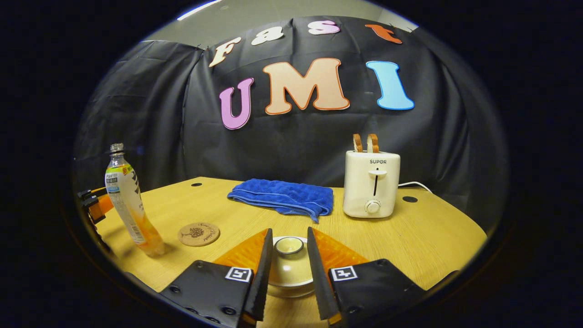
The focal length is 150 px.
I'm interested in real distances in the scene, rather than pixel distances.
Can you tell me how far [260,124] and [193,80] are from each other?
82.3 cm

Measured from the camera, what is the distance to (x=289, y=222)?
0.315 m

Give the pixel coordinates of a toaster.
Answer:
(371,183)

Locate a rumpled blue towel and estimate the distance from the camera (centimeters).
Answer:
[283, 196], 40.9 centimeters

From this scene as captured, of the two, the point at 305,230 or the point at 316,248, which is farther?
the point at 305,230

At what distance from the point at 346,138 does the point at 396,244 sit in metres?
0.485

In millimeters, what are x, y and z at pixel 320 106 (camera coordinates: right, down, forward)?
(123, -289, 564)

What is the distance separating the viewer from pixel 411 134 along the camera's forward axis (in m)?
0.426

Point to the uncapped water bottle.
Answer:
[129, 200]

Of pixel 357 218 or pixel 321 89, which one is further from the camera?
pixel 321 89

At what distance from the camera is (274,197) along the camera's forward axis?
40.9 centimetres

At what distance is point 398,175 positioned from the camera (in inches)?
10.55

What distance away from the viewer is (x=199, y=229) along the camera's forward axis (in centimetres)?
24.4

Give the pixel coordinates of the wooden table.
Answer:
[432,237]

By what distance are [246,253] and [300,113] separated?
615 millimetres

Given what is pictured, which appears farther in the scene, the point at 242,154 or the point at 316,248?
the point at 242,154

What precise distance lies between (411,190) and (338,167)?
35.3 cm

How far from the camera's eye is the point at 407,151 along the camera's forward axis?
0.444 meters

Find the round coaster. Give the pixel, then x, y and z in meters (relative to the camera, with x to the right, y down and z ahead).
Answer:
(198, 233), at (-0.191, 0.157, 0.227)

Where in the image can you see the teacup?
[290, 273]

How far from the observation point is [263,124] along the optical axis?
658mm

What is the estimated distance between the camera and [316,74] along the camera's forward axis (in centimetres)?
53.1

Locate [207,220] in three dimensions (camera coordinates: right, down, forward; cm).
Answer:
(-21.0, 15.0, 29.8)
